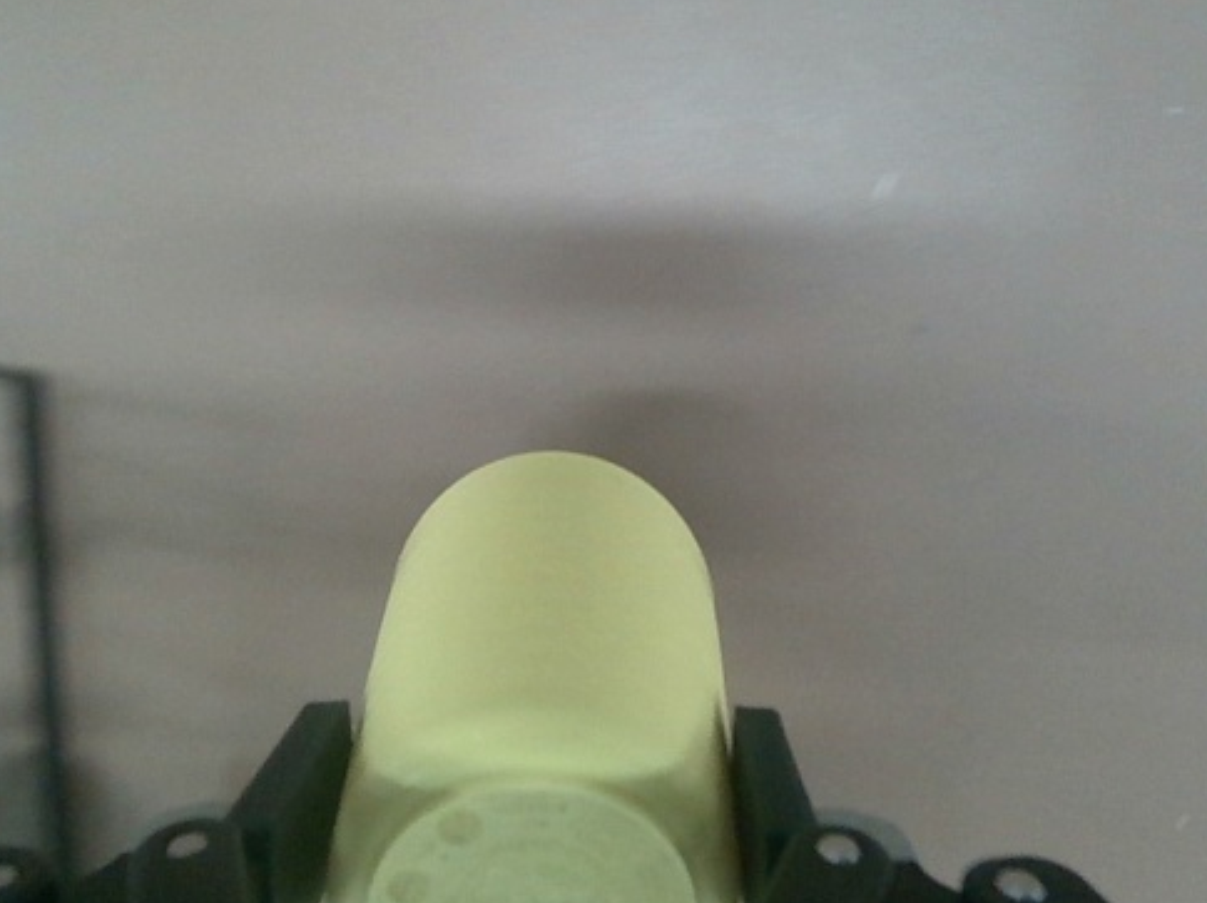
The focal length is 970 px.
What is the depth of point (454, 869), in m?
0.123
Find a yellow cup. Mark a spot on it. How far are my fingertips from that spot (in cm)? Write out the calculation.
Where the fingertips would meet: at (547, 752), depth ≈ 16.4 cm
Yellow cup: at (536, 827), depth ≈ 12.2 cm
Forward = object depth - fingertip depth = 12.2 - 16.4 = -4.2 cm
Right of the fingertips ≈ 0.1 cm
Down from the fingertips ≈ -0.6 cm
Distance = sqrt(forward^2 + right^2 + down^2) = sqrt((-4.2)^2 + 0.1^2 + (-0.6)^2) = 4.2 cm
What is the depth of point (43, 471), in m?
0.357
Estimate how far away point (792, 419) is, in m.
0.332
